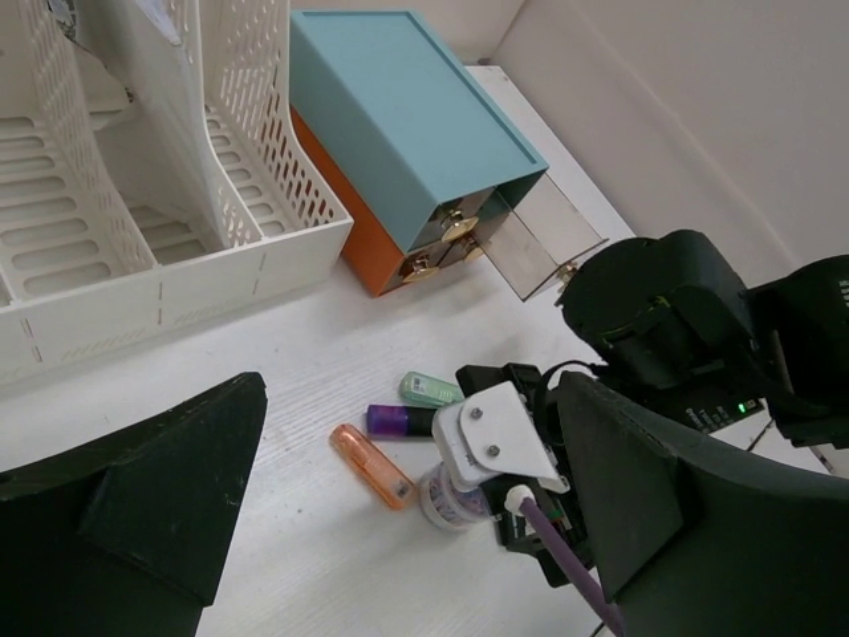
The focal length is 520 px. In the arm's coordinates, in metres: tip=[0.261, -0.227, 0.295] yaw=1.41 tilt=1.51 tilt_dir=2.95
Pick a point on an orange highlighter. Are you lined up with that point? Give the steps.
Orange highlighter: pixel (354, 447)
Spot straight below the gripper: (256, 562)
Offset right in the image ≈ 0.062 m
Offset up in the image ≈ 0.091 m
Image right, in the arm's axes = (cos(yaw), sin(yaw)) = (cos(1.41), sin(1.41)) = (0.160, 0.987)
Image up, in the arm's axes = (-sin(yaw), cos(yaw)) = (-0.987, 0.160)
Move = offset right · image right + offset up · image up = 0.062 · (0.160, 0.987) + 0.091 · (-0.987, 0.160) = (-0.080, 0.076) m
Goal = tip + move = (0.261, -0.227) + (-0.080, 0.076) = (0.181, -0.151) m
Distance to move = √((-0.080)² + 0.076²) = 0.110 m
Lined up (within 0.02 m)? 0.110 ≥ 0.02, so no
